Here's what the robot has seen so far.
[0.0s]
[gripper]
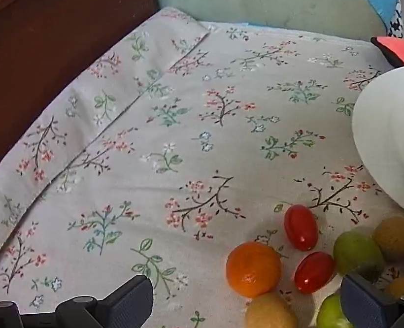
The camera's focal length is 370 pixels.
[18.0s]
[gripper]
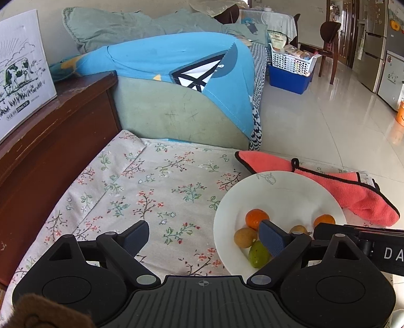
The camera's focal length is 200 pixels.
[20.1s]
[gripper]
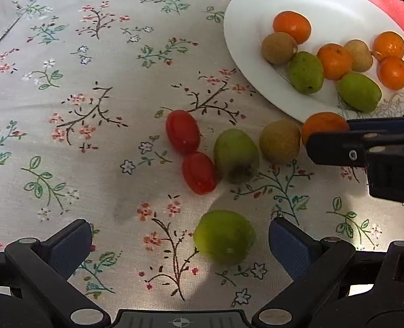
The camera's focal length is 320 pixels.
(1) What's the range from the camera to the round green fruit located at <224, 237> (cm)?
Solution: It's about 16.6 centimeters away.
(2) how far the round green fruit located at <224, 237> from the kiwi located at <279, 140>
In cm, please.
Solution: Approximately 7.1 centimeters.
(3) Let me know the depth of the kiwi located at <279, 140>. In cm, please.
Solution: Roughly 19.6 centimeters.
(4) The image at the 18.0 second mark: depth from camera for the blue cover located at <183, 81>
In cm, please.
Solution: About 35.1 centimeters.
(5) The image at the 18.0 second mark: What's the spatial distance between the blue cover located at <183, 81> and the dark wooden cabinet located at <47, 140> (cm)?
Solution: Straight line: 26.8 centimeters.
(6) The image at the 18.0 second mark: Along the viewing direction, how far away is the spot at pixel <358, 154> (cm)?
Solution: It's about 87.2 centimeters away.
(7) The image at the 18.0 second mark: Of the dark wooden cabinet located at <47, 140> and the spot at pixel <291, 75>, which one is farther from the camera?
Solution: The spot at pixel <291, 75>, it's more distant.
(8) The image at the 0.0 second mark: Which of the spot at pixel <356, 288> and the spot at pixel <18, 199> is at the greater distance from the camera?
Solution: The spot at pixel <18, 199>, I'd say.
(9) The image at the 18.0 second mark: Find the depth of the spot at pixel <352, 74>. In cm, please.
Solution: Maybe 255.2 centimeters.
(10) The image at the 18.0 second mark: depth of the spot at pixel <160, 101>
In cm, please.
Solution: That's 39.5 centimeters.
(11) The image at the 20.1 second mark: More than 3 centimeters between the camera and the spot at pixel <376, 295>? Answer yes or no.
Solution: Yes
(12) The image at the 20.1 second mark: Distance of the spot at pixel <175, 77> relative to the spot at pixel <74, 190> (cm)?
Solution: That's roughly 11.3 centimeters.
